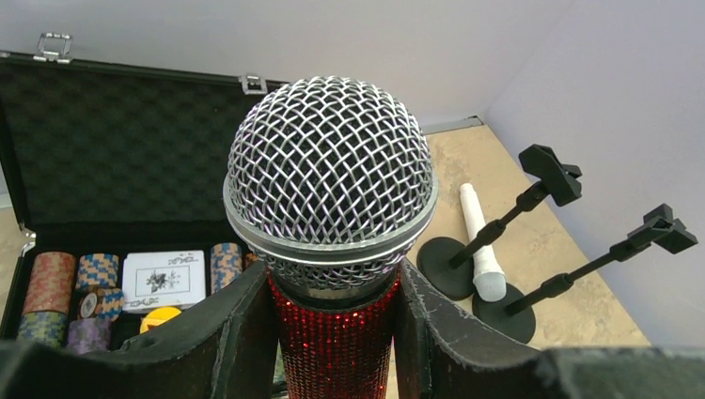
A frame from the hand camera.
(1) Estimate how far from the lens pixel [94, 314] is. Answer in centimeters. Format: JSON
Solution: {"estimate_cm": 44.3}
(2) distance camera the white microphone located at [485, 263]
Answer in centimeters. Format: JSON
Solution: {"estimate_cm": 63.0}
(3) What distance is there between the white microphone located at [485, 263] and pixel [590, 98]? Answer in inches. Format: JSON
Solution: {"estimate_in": 15.3}
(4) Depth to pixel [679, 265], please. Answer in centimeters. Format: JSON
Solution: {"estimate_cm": 67.1}
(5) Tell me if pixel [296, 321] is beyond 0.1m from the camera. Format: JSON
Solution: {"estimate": false}
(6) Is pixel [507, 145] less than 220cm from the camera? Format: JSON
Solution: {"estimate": true}
